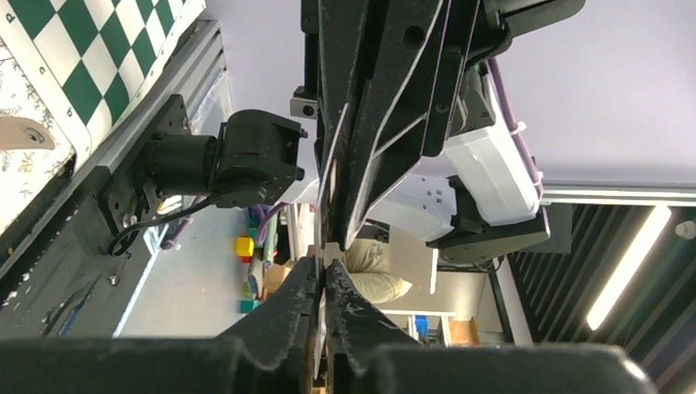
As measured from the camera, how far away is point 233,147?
410 millimetres

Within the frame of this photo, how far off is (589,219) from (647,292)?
2.504ft

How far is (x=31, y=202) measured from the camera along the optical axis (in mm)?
288

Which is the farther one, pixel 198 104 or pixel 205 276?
pixel 205 276

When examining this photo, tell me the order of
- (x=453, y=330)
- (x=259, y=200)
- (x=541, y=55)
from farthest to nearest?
(x=453, y=330), (x=541, y=55), (x=259, y=200)

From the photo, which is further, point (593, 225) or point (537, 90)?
point (593, 225)

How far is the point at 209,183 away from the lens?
1.394 feet

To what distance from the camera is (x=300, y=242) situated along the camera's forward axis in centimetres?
97.4

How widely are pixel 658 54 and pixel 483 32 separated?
572 millimetres

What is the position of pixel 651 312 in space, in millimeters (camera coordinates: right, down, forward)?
(2167, 827, 3241)

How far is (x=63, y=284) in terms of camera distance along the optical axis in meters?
0.314

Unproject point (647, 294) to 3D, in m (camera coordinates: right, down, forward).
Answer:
(2.165, 0.710, 3.285)

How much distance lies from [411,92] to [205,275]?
51.8 centimetres

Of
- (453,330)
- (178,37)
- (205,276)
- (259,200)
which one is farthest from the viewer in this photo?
(453,330)

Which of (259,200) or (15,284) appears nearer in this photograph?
(15,284)

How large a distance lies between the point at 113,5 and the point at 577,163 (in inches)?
30.30

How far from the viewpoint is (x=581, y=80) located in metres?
0.716

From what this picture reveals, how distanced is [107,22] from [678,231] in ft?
11.901

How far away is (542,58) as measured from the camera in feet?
2.280

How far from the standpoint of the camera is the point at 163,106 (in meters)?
0.472

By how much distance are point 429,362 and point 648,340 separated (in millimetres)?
4002

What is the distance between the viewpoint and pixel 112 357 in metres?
0.032

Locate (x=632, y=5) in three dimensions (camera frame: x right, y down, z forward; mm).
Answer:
(393, -265, 640)
